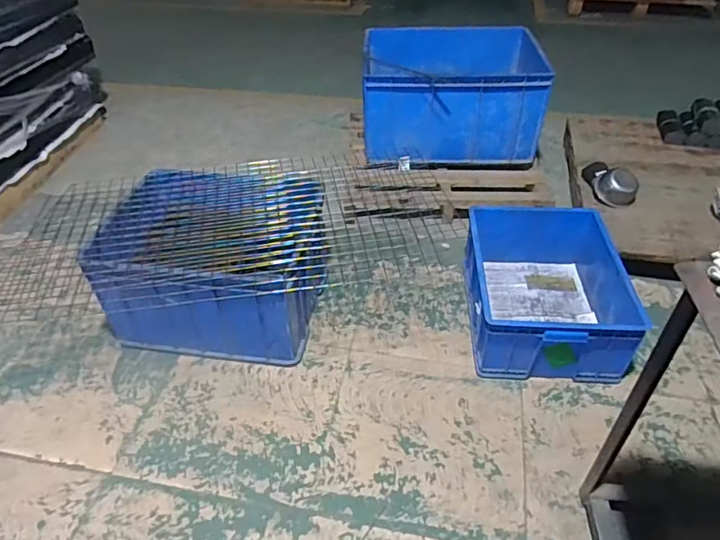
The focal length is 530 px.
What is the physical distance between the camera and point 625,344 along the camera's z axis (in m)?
1.357

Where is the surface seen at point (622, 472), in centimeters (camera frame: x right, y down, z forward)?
(61.8, 47.6, 123.7)

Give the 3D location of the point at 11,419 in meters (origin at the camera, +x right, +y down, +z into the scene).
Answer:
(-0.924, 0.397, 1.397)

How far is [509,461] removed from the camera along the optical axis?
1.291 m

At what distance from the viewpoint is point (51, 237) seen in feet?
4.743

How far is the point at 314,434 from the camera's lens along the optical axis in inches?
53.28

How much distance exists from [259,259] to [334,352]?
15.03 inches

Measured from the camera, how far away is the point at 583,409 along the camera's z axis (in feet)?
4.538

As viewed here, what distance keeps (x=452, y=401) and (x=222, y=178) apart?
3.179 ft

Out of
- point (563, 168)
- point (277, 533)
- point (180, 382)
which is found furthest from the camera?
point (563, 168)

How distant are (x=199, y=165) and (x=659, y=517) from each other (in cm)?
205.9

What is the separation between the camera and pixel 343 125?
2.554m

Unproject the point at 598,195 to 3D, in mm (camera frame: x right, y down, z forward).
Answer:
(859, -268, 1895)

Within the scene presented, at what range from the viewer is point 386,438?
4.407 feet

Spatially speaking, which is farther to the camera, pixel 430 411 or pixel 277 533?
pixel 430 411

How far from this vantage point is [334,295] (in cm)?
174.1

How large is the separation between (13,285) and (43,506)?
832 millimetres

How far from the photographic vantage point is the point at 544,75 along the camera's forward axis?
194.1 cm

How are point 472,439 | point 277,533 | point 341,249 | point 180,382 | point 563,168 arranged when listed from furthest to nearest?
point 563,168 > point 341,249 > point 180,382 > point 472,439 > point 277,533

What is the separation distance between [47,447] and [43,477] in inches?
3.11

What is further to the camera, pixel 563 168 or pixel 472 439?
pixel 563 168

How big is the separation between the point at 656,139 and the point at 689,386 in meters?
1.254

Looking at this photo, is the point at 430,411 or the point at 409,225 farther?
the point at 409,225
